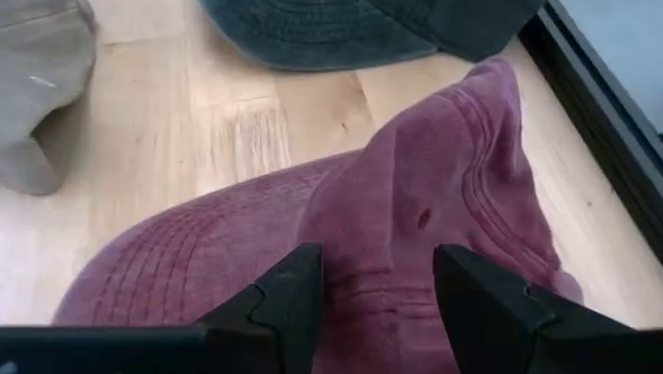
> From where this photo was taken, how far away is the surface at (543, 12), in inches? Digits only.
8.4
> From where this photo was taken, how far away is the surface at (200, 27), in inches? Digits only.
8.8
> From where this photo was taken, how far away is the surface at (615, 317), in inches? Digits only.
6.0
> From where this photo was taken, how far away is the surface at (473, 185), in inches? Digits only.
6.2
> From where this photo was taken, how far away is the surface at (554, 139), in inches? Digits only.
7.7
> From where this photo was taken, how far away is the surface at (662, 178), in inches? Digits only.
6.5
